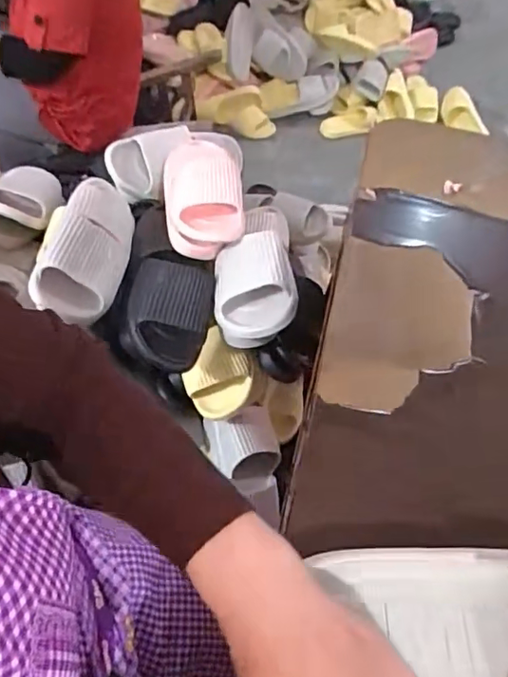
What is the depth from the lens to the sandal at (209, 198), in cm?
80.6
